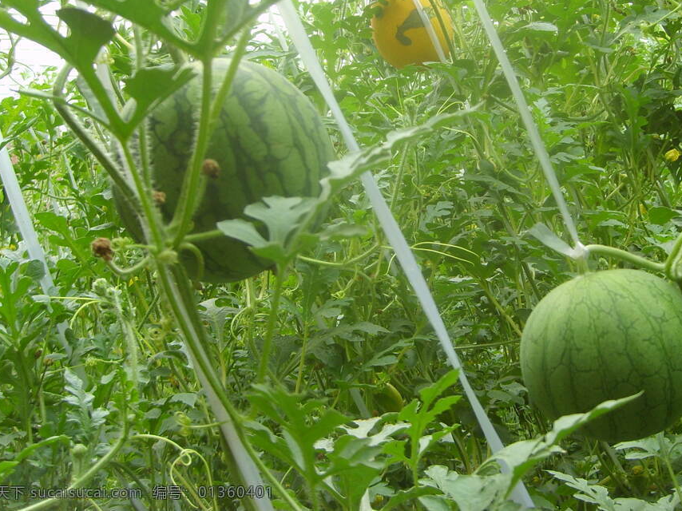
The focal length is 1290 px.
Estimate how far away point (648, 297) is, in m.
1.224
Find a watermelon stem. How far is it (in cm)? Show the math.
Pixel: (203, 137)
Edges: (174, 245), (247, 26)
Apparent size = √((247 − 174)² + (245 − 26)²) = 231 px
Real size ≈ 16.5 cm
Depth = focal length × real size ÷ apparent size = 1290 × 16.5 ÷ 231 = 92.1 cm
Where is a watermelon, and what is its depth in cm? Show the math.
Pixel: (241, 159)
Edges: (182, 262), (279, 74)
Apparent size = √((279 − 182)² + (262 − 74)²) = 212 px
Real size ≈ 17.6 cm
Depth = focal length × real size ÷ apparent size = 1290 × 17.6 ÷ 212 = 107.1 cm
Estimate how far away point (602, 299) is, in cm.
121.7
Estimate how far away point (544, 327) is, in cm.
124.5
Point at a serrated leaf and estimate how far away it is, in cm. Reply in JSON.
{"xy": [124, 1], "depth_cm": 86.2}
